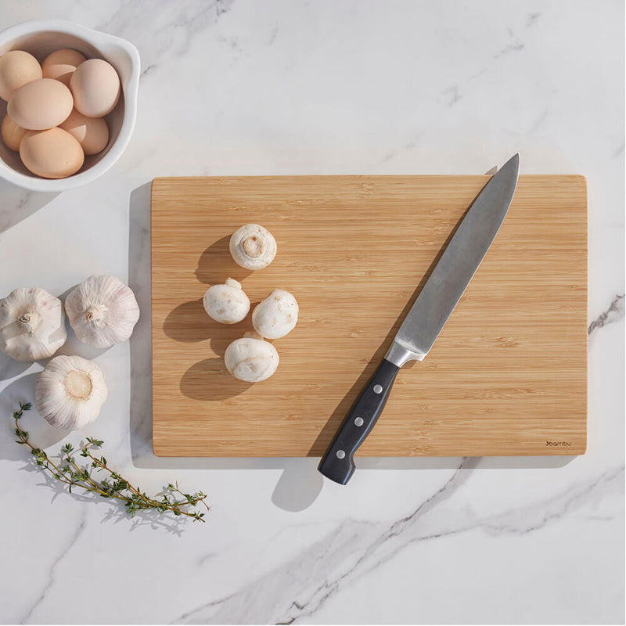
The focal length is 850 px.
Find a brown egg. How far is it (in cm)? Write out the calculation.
Pixel: (40, 104)
Edges: (7, 112), (71, 96)
Span in pixels = sqrt((71 - 7)^2 + (112 - 96)^2) = 66 px
Actual span: about 5.4 cm
Depth = focal length * actual span / span in pixels = 850 * 5.4 / 66 = 69.5 cm
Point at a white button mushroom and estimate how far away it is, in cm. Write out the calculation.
Pixel: (251, 358)
Edges: (224, 354), (278, 361)
Span in pixels = sqrt((278 - 224)^2 + (361 - 354)^2) = 54 px
Actual span: about 4.8 cm
Depth = focal length * actual span / span in pixels = 850 * 4.8 / 54 = 75.6 cm
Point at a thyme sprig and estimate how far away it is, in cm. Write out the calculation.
Pixel: (110, 477)
Edges: (15, 432), (203, 519)
Span in pixels = sqrt((203 - 15)^2 + (519 - 432)^2) = 207 px
Actual span: about 19.4 cm
Depth = focal length * actual span / span in pixels = 850 * 19.4 / 207 = 79.7 cm
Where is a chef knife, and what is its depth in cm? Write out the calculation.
Pixel: (426, 316)
Edges: (327, 476), (517, 154)
Span in pixels = sqrt((517 - 327)^2 + (476 - 154)^2) = 374 px
Actual span: about 33.9 cm
Depth = focal length * actual span / span in pixels = 850 * 33.9 / 374 = 77.0 cm
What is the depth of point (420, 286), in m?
0.782
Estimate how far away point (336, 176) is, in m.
0.775
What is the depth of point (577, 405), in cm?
78.8
